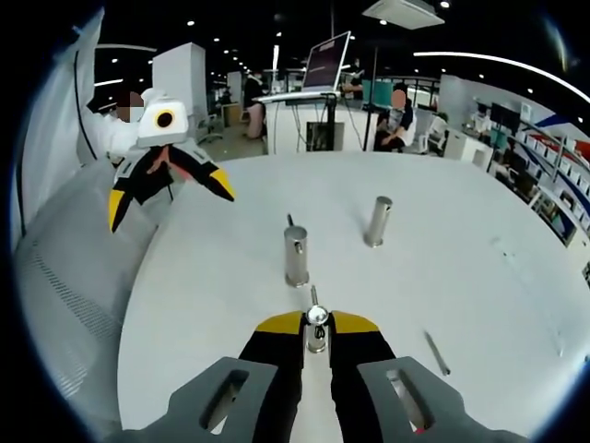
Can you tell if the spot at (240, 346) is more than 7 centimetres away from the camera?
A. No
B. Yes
B
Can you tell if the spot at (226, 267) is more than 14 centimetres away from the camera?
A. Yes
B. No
A
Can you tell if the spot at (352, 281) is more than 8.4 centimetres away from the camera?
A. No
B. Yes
B
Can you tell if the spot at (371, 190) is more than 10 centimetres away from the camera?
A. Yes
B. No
A
